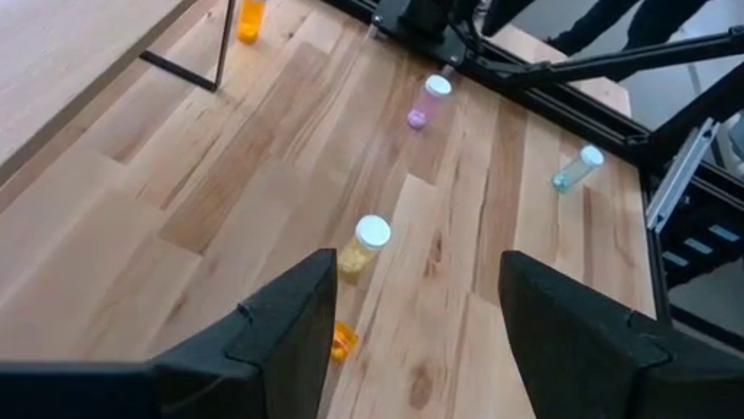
**Question:** Along the horizontal axis, is the end effector right of the white cap located at (373,230)?
**Answer:** yes

**Question:** Does pushing the gripper 10 centimeters ahead make its fingertips undershoot the white cap located at (373,230)?
**Answer:** yes

